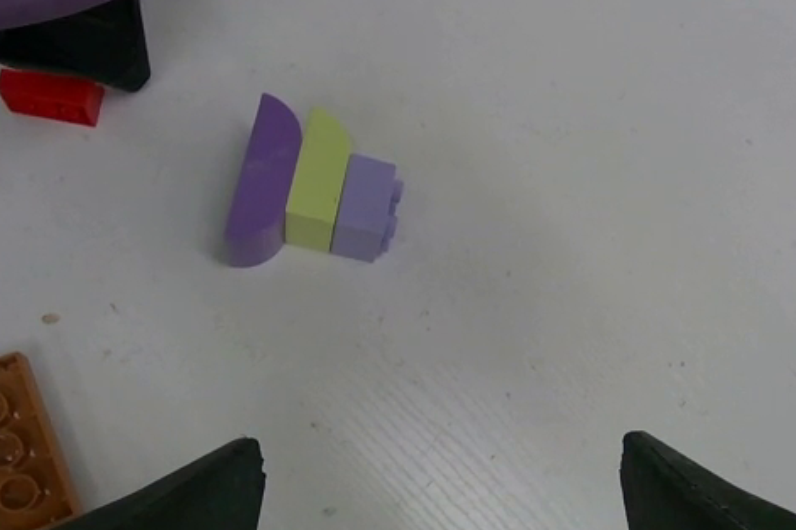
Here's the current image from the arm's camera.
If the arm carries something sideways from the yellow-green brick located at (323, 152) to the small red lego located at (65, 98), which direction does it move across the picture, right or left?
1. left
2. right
1. left
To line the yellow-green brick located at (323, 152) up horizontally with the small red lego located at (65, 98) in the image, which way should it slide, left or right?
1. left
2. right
1. left
